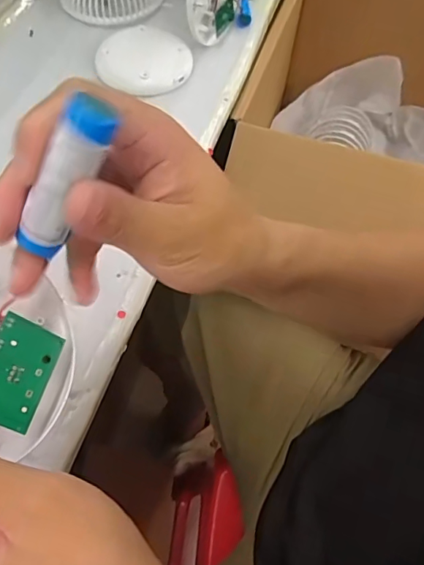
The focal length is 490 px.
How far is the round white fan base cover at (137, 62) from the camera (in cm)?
55.5
